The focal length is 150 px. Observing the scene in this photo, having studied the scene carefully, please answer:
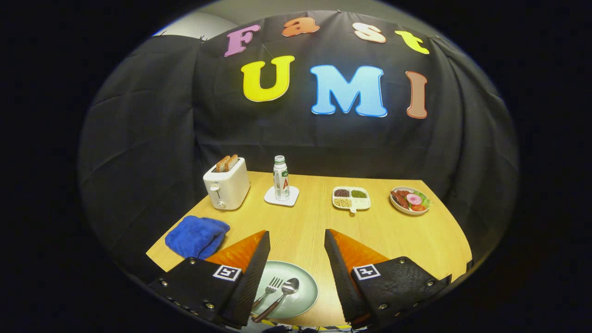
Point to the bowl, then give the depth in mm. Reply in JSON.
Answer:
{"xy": [401, 207], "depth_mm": 570}

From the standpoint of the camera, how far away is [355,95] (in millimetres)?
728

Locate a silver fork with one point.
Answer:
(270, 289)

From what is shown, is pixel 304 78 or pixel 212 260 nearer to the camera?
pixel 212 260

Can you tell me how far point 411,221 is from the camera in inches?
19.52

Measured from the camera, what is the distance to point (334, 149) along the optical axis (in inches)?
35.48

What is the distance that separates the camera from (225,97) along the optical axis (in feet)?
2.851

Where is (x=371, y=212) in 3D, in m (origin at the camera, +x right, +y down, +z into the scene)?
(0.316, 0.203, 0.601)

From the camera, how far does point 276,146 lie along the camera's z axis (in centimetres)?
96.9

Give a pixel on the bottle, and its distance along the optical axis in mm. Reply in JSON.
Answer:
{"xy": [280, 178], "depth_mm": 664}

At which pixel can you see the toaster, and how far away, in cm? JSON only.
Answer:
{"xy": [226, 185], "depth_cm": 55.7}

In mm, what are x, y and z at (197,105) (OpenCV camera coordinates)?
(-842, -633, 921)

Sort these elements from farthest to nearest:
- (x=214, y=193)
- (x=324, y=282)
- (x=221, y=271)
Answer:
(x=214, y=193)
(x=324, y=282)
(x=221, y=271)

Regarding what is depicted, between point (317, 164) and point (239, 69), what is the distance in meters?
0.961

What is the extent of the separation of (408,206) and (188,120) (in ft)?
5.365

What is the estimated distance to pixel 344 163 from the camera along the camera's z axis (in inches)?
36.70

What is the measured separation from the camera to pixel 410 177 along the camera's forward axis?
87.4 cm

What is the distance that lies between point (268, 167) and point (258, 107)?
1.560 ft

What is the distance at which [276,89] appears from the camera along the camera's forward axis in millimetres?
802

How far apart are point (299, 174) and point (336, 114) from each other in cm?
51.2

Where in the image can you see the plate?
(305,296)

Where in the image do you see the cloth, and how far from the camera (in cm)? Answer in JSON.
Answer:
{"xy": [196, 237], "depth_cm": 35.5}

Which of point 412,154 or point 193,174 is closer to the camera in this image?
point 412,154
